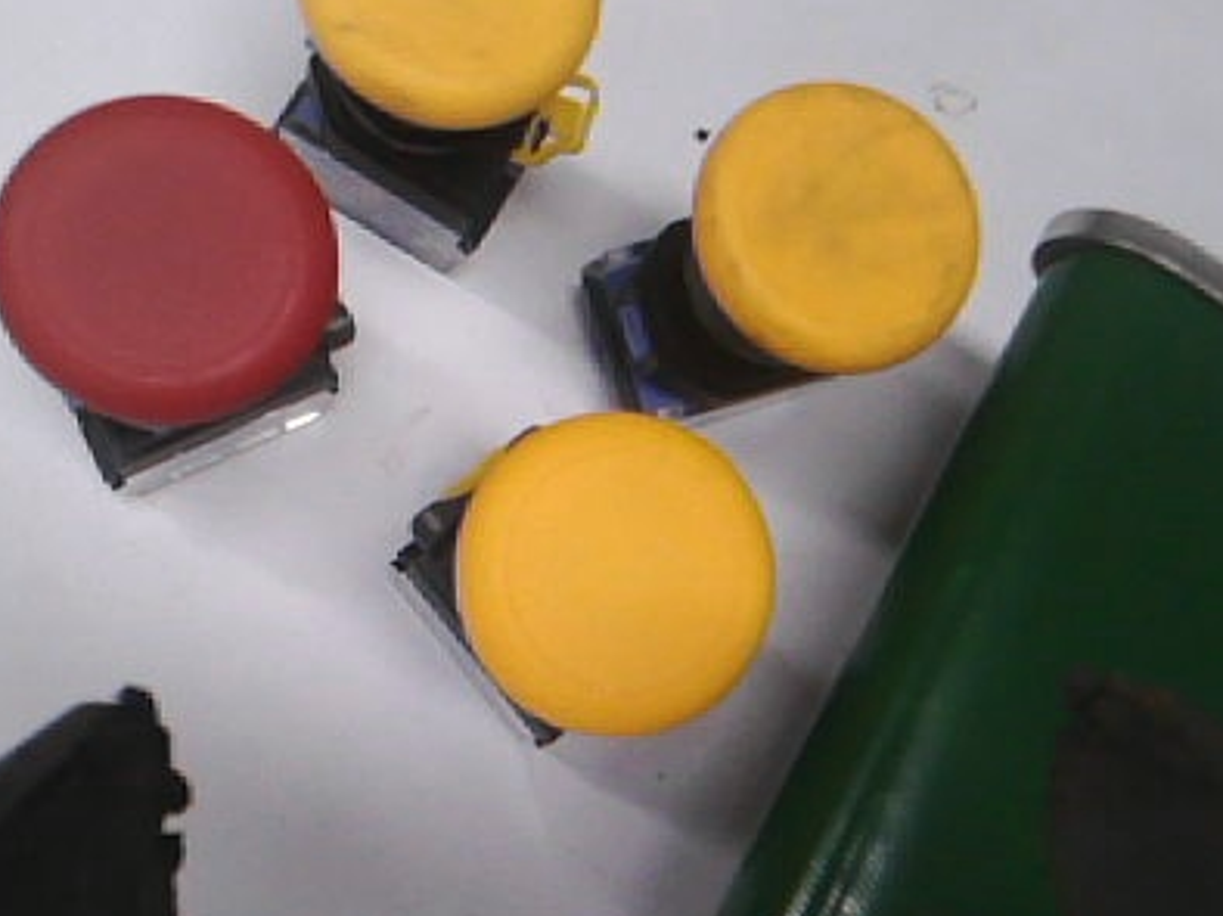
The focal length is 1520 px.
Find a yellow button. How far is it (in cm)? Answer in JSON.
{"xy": [613, 544], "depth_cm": 17.7}
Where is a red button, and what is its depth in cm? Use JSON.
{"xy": [162, 246], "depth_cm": 17.2}
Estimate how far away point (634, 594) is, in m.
0.18
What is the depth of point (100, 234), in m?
0.17
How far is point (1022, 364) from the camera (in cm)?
20.7
